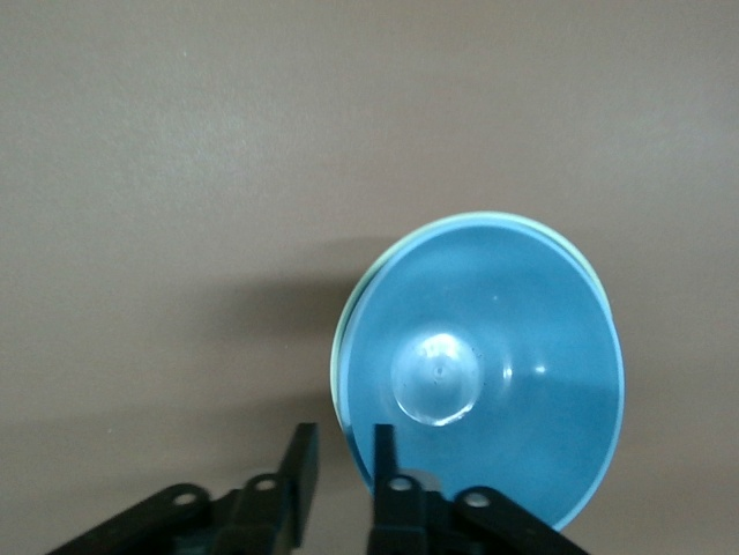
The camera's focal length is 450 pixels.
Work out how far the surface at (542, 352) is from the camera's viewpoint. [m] 0.202 m
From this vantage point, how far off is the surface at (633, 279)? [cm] 26.1 cm
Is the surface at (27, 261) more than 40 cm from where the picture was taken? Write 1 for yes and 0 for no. 0
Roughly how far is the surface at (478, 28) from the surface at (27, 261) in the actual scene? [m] 0.245 m
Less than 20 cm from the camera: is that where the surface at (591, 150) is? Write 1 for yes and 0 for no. 0
